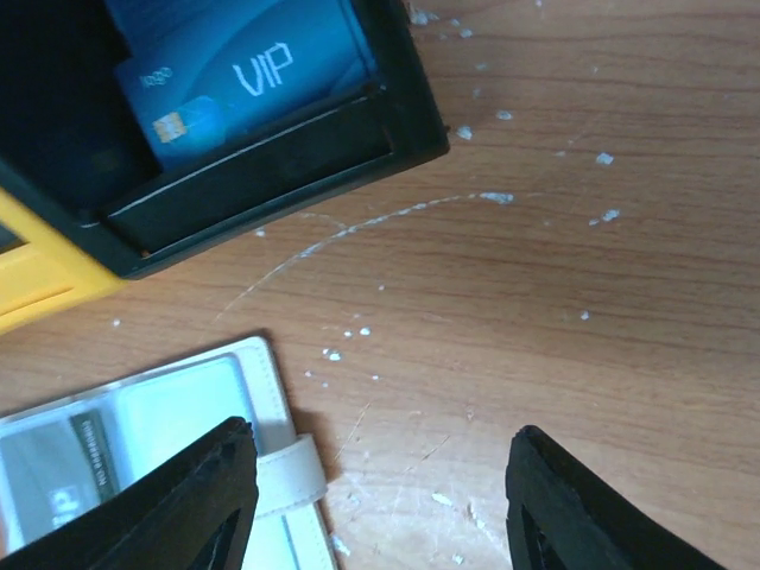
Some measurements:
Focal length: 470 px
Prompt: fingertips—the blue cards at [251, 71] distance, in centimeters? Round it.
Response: 13 cm in a straight line.

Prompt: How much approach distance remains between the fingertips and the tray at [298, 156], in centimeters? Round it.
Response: About 6 cm along the axis.

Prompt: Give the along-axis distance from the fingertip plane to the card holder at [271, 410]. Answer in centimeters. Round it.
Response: The card holder at [271, 410]: 6 cm.

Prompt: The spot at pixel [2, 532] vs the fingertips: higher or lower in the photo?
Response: In the photo, the spot at pixel [2, 532] appears lower than the fingertips.

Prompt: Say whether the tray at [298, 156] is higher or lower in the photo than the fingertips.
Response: In the photo, the tray at [298, 156] appears higher than the fingertips.

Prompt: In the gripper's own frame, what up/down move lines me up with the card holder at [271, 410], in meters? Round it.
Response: Go 0.05 m down.

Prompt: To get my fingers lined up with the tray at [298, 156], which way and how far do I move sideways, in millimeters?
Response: 26 mm left, approximately.

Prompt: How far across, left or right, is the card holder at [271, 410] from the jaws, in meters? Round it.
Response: It comes to 0.04 m left.

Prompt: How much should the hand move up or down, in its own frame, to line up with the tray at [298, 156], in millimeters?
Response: You'd move 44 mm up.

